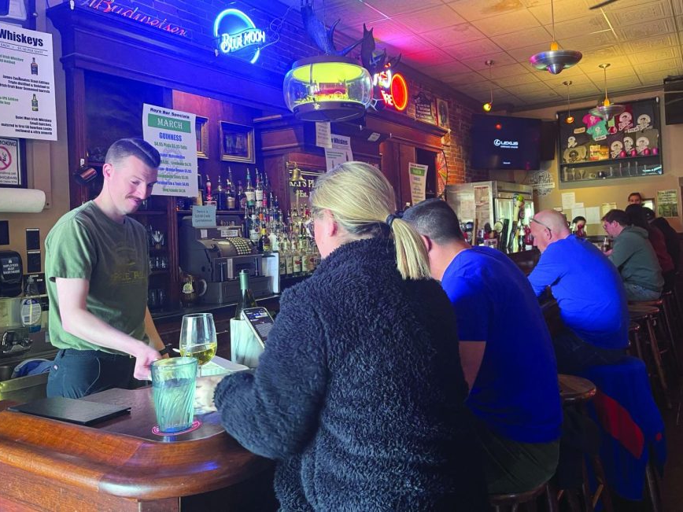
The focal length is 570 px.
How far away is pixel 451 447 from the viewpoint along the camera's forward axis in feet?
4.00

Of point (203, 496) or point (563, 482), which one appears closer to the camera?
point (203, 496)

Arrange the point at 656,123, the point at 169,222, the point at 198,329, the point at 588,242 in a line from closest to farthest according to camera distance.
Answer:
the point at 198,329
the point at 588,242
the point at 169,222
the point at 656,123

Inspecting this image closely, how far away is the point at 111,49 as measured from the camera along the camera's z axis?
3.68 m

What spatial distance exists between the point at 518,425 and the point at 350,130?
4257 millimetres

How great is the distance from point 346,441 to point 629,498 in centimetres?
235

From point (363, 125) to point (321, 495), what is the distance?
505 cm

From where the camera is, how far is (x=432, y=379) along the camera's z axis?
1182mm

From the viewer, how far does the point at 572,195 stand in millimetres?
10032

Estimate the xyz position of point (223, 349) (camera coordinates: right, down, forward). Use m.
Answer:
(-0.78, 0.62, 3.80)

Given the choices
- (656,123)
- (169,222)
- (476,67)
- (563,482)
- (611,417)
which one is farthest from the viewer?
(656,123)

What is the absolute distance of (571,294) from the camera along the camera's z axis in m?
3.19

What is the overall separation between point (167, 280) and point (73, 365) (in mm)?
2278

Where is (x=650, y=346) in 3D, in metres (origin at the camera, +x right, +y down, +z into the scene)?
(2.55, 0.75, 4.71)

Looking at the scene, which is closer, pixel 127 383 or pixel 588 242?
pixel 127 383

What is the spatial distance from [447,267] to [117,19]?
108 inches

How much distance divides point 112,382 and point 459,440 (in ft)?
4.46

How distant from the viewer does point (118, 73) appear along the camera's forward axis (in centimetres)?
373

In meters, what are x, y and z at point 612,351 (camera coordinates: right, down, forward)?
(1.45, 0.51, 3.05)

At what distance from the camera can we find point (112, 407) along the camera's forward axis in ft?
4.38

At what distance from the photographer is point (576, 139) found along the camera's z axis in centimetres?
987

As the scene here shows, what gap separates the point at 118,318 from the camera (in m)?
2.11

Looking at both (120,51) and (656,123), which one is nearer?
(120,51)
